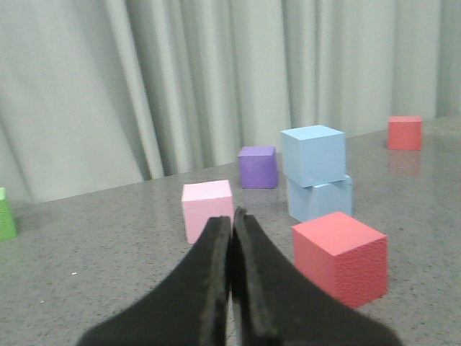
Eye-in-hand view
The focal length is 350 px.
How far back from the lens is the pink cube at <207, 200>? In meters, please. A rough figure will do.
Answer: It's roughly 0.43 m from the lens.
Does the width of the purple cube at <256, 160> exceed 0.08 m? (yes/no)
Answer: no
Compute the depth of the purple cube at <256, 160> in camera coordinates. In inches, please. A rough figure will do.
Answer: Roughly 23 in.
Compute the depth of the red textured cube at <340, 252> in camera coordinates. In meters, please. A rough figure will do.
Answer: It's roughly 0.30 m from the lens.
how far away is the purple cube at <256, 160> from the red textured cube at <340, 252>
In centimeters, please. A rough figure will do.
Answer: Somewhere around 31 cm.
